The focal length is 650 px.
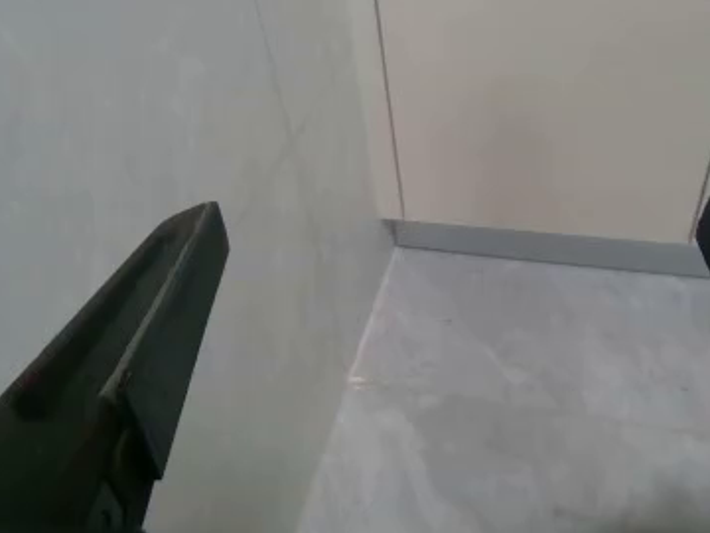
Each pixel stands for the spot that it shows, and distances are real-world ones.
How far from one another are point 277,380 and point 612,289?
530 mm

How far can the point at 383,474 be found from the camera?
2.683 ft

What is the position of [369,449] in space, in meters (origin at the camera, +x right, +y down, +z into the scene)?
(0.021, 0.238, 0.842)

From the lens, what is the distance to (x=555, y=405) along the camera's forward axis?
833mm

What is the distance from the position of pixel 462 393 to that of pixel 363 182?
319 millimetres

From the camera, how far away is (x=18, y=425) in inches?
3.08

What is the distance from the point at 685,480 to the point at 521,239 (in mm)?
402

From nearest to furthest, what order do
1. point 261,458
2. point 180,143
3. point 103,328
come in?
1. point 103,328
2. point 180,143
3. point 261,458

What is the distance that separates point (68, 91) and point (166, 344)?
0.327 metres

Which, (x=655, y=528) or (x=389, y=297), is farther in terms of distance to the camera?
(x=389, y=297)

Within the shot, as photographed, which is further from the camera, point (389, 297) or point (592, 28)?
point (389, 297)

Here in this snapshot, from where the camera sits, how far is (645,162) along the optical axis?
77.4 centimetres

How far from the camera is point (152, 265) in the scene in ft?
0.343

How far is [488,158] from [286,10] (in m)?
0.356

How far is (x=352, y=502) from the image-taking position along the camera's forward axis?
2.634ft

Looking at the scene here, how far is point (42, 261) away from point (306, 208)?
1.177 feet

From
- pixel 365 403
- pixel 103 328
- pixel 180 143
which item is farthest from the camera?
pixel 365 403

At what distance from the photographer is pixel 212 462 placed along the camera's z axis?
0.587 m

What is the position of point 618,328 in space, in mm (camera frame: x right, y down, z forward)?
(380, 90, 888)

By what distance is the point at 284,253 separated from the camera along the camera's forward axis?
670 mm

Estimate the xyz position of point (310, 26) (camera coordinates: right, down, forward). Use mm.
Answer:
(-45, -247, 655)

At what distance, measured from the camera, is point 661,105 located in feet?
2.354

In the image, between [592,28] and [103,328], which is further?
[592,28]
